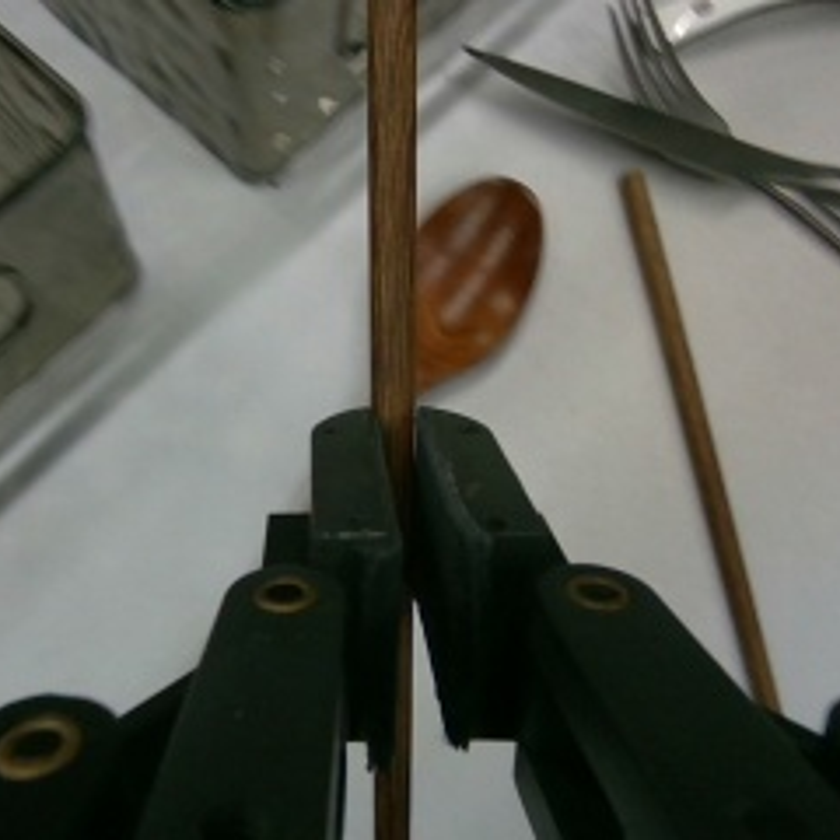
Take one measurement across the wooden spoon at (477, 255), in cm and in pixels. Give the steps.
Actual size ≈ 5.3 cm
Edges: (477, 183), (477, 362)
Size in the image = 362 − 183 = 179 px
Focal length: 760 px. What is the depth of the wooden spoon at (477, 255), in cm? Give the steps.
Distance from the camera = focal length × actual size / size in the image = 760 × 5.3 / 179 = 22.5 cm
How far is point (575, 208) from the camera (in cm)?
24.6
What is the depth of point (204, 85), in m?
0.208
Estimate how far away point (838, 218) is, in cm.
24.6
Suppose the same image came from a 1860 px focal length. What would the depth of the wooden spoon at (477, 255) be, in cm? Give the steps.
Distance from the camera = focal length × actual size / size in the image = 1860 × 5.3 / 179 = 55.1 cm
